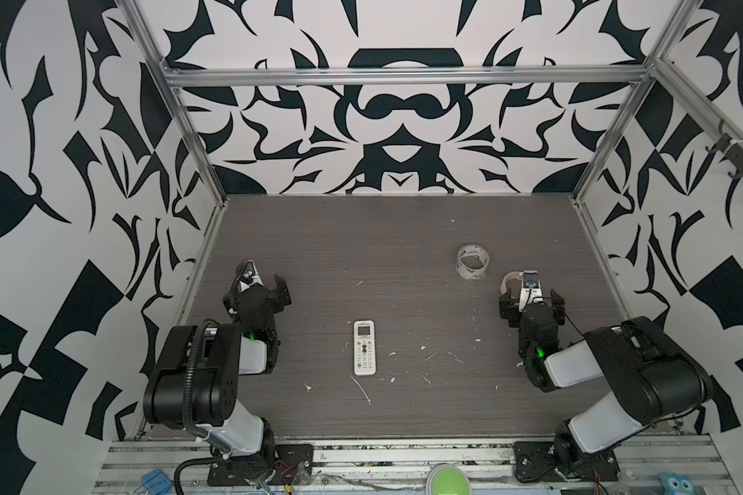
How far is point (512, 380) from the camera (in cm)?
86.5
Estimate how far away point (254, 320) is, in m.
0.721
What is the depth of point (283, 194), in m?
1.262
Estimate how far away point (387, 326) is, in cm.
94.1
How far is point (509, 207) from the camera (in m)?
1.260
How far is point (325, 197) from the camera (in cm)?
124.3
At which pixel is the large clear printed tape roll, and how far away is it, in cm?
(467, 273), 100.8 cm
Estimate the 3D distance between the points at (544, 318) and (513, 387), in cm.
22.5
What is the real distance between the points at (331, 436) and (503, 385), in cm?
39.4
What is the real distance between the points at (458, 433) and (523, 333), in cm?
25.3
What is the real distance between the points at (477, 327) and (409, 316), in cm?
17.2
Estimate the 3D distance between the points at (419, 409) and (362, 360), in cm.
16.0
